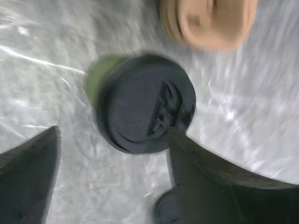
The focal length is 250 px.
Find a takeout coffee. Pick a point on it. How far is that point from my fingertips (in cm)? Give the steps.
Where the fingertips would meet: pixel (112, 132), depth: about 14.9 cm
Takeout coffee: pixel (143, 103), depth: about 20.0 cm
Ahead = object depth - fingertip depth = 20.0 - 14.9 = 5.1 cm
Right of the fingertips: about 2.3 cm
Down from the fingertips: about -1.7 cm
Distance = sqrt(ahead^2 + right^2 + down^2) = sqrt(5.1^2 + 2.3^2 + (-1.7)^2) = 5.8 cm
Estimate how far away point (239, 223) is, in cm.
5.7
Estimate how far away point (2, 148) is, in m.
0.285
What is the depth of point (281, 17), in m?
0.384
